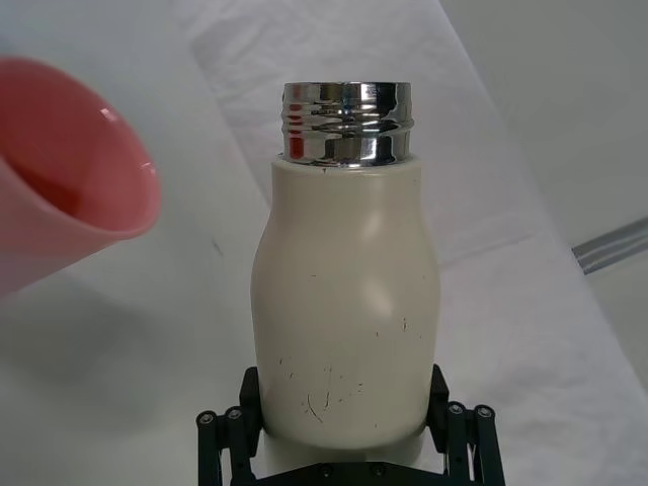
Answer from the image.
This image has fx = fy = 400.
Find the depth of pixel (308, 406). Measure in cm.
13.2
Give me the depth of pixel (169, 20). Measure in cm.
50.0
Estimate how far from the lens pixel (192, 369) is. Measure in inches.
10.1
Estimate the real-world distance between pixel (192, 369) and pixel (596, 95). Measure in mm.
775
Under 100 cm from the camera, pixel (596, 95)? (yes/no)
Yes.
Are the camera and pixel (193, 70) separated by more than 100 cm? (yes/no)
No.
